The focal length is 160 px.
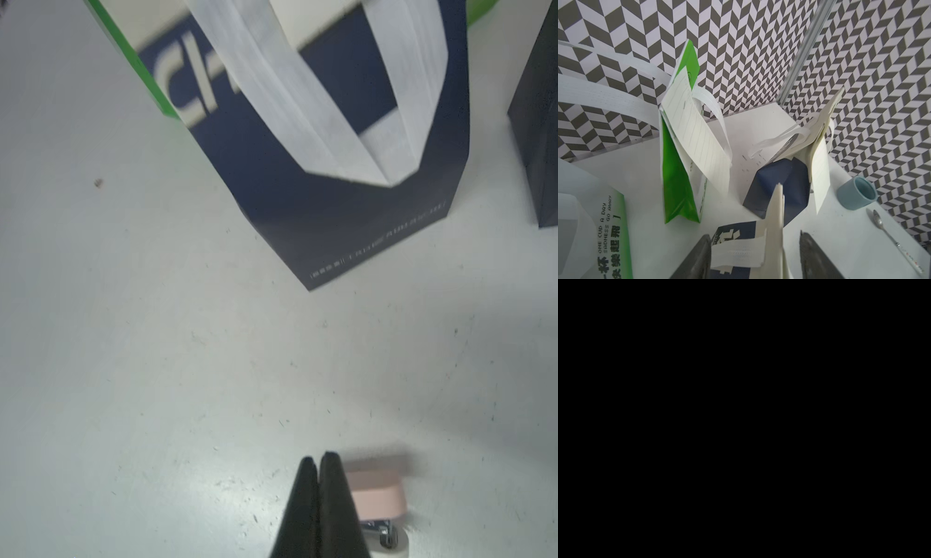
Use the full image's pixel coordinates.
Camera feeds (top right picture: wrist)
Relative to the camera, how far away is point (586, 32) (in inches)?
9.74

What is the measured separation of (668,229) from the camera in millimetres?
294

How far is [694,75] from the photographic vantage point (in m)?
0.197

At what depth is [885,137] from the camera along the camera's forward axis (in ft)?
1.579

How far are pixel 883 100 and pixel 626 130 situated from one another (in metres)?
0.704

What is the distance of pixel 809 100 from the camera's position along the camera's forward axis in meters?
0.639

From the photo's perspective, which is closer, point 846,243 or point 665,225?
point 665,225

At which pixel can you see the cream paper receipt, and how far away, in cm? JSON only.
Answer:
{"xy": [821, 170], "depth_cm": 21.2}

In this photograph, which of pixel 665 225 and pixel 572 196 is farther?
pixel 665 225

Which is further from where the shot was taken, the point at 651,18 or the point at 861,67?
the point at 861,67

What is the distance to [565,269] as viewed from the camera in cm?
13.7

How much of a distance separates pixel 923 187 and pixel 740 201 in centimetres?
54.4

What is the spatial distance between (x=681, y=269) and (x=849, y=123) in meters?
0.636

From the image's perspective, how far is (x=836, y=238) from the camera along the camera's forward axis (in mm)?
373

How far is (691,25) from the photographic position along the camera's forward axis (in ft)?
1.054

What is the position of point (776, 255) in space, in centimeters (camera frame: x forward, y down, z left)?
(8.7, 6.4, -1.9)

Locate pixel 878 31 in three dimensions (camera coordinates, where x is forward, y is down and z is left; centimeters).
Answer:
(43.0, -27.2, -36.1)

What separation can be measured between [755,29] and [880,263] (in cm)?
63.6
